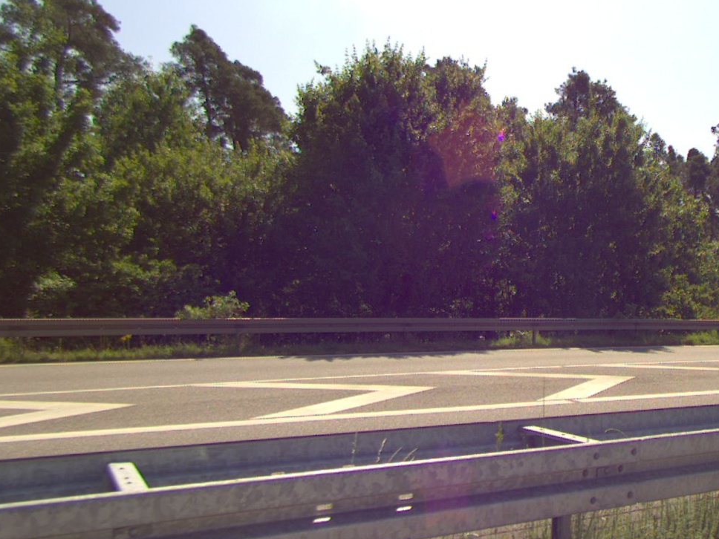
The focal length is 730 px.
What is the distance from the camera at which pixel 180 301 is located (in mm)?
19086

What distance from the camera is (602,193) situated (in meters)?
23.9

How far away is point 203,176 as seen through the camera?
23.0 meters

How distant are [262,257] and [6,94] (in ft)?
23.9

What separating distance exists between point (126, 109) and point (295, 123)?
963cm

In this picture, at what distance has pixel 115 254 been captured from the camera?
62.6ft

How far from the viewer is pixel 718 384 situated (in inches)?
415

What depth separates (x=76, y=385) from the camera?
407 inches

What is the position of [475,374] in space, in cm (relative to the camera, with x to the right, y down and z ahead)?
(187, 161, 1156)

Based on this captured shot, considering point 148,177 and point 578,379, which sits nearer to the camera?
point 578,379

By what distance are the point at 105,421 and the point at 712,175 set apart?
219 feet

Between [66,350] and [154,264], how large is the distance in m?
5.14

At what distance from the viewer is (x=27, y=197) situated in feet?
57.2

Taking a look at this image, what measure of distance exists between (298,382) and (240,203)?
10721mm

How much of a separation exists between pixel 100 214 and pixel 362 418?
43.9 feet

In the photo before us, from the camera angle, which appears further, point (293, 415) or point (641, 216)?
point (641, 216)

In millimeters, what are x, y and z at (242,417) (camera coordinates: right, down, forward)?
(-1205, 1512, 8037)

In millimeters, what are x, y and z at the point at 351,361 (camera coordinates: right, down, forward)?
(-107, 1645, 13740)

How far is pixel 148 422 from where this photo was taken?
7.74 metres

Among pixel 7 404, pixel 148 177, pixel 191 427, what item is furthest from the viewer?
pixel 148 177

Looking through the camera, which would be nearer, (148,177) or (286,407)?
(286,407)

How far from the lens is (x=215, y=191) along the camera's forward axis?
2094cm

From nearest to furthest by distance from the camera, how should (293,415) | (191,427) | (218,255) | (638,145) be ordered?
(191,427), (293,415), (218,255), (638,145)
